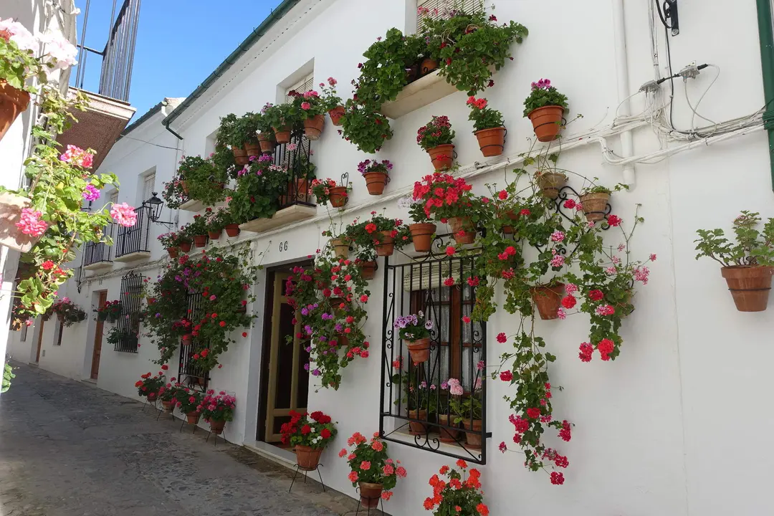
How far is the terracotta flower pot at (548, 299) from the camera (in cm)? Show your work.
Endpoints: (548, 284), (548, 320)
True span ~ 24.1 cm
Span in the image = 320 - 284 = 36 px
Focal length ~ 520 px
Depth = focal length * true span / span in the image = 520 * 24.1 / 36 = 348.1 cm
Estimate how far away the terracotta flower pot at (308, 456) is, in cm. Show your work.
Endpoints: (294, 450), (322, 450)
True span ~ 29.2 cm
Span in the image = 322 - 294 = 28 px
Depth = focal length * true span / span in the image = 520 * 29.2 / 28 = 542.3 cm
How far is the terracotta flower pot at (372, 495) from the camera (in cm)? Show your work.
Endpoints: (370, 482), (370, 508)
True span ~ 22.8 cm
Span in the image = 508 - 482 = 26 px
Depth = focal length * true span / span in the image = 520 * 22.8 / 26 = 456.0 cm
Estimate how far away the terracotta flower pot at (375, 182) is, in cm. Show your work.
Endpoints: (363, 176), (388, 176)
True span ~ 25.0 cm
Span in the image = 388 - 363 = 25 px
Depth = focal length * true span / span in the image = 520 * 25.0 / 25 = 520.0 cm
